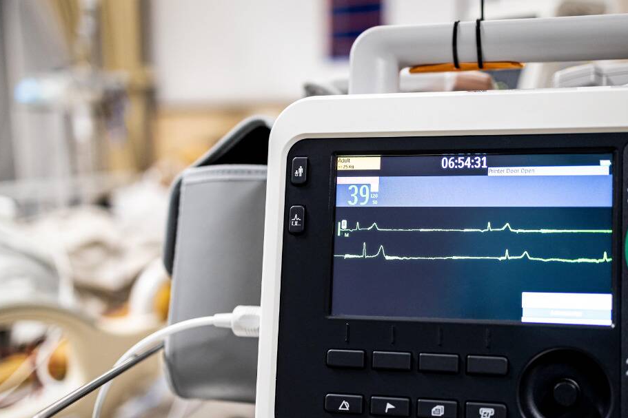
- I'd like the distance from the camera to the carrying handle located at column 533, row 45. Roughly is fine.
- 0.53m from the camera.
